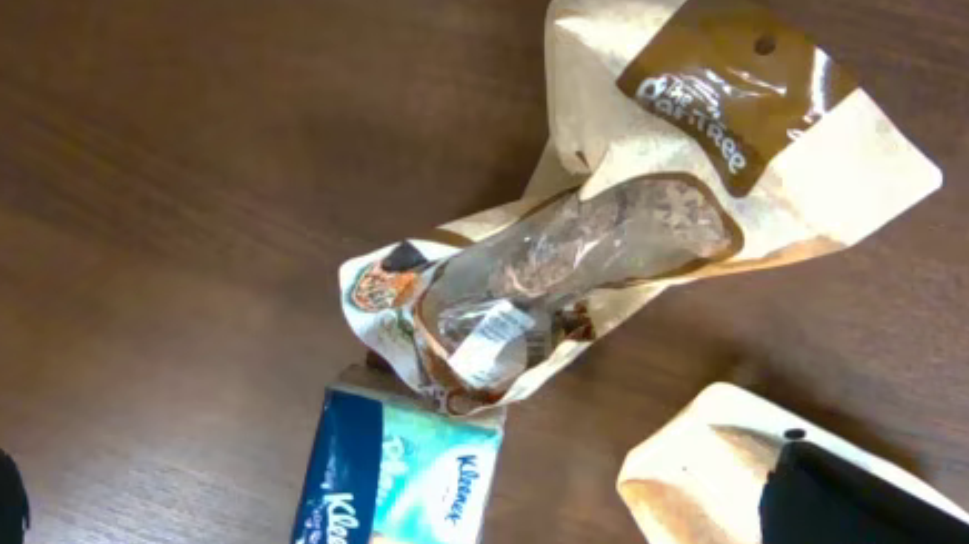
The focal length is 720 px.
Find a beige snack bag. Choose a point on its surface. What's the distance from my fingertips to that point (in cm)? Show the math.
Where the fingertips would meet: at (407, 488), depth ≈ 9.5 cm
Beige snack bag: at (732, 163), depth ≈ 28.0 cm
Forward = object depth - fingertip depth = 28.0 - 9.5 = 18.5 cm
Right of the fingertips ≈ 12.4 cm
Down from the fingertips ≈ -6.1 cm
Straight-line distance = sqrt(forward^2 + right^2 + down^2) = sqrt(18.5^2 + 12.4^2 + (-6.1)^2) = 23.1 cm
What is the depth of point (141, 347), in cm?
36.7
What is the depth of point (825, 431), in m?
0.286
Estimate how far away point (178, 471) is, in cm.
36.4
